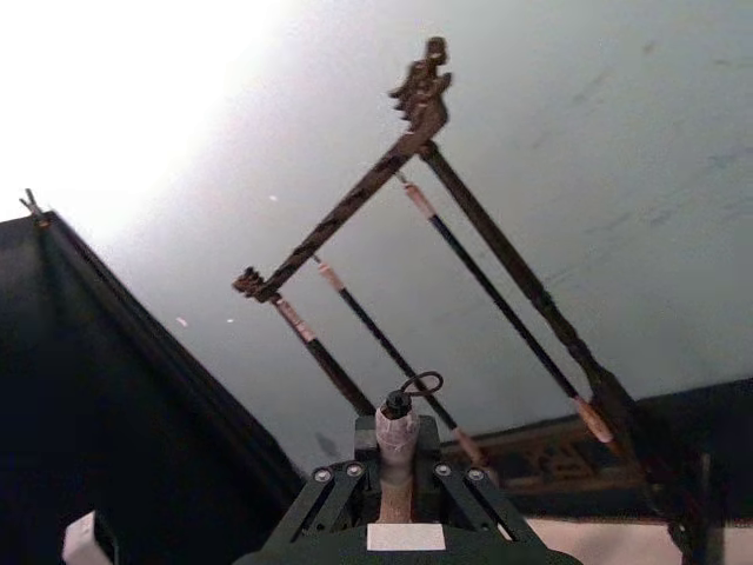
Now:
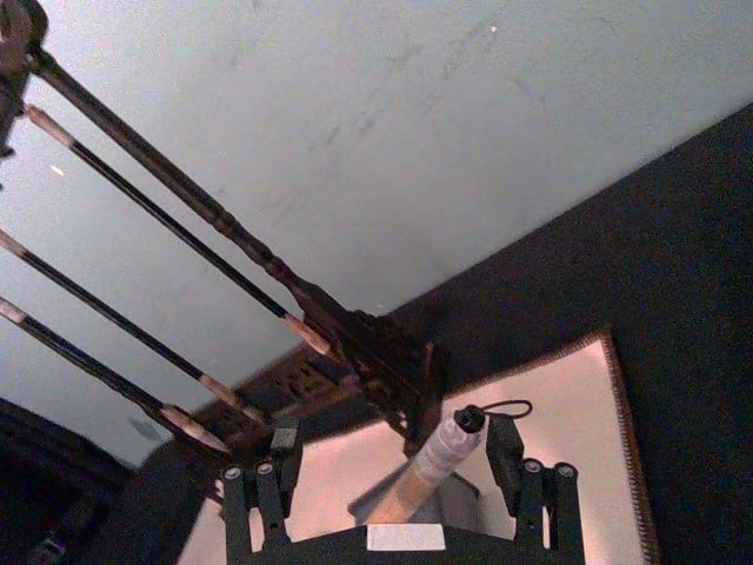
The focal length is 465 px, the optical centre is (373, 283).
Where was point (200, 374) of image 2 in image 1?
[454, 426]
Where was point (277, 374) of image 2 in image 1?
[532, 446]
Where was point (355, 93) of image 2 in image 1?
[658, 185]
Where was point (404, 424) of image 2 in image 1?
[683, 538]
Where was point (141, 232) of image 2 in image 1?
[392, 276]
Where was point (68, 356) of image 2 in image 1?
[335, 377]
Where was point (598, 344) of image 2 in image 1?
out of view
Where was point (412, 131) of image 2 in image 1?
[714, 228]
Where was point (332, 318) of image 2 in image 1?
[624, 410]
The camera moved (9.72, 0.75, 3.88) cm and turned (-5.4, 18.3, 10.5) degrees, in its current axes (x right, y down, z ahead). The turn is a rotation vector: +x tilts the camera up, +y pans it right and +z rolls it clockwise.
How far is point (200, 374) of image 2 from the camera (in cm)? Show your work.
Same point in image 1: (454, 426)
Lens distortion: small
Without the rotation = (454, 426) rotated by (5.4, -18.3, -10.5) degrees = (325, 375)
Shift in x = 325 - 200 = 125 px
Pixels from centre = 325 - 373 = -48 px
Depth = (focal length * move right - pixels from centre * move ahead) / shift = (465 * 9.72 - (-48) * 3.88) / 125 = (4519.8 - (-186.24)) / 125 = 4706.04 / 125 = 37.6 cm
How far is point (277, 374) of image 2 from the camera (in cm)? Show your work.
Same point in image 1: (532, 446)
Lens distortion: small
Without the rotation = (532, 446) rotated by (5.4, -18.3, -10.5) degrees = (397, 374)
Shift in x = 397 - 277 = 120 px
Pixels from centre = 397 - 373 = 24 px
Depth = (focal length * move right - pixels from centre * move ahead) / shift = (465 * 9.72 - 24 * 3.88) / 120 = (4519.8 - 93.12) / 120 = 4426.68 / 120 = 36.9 cm
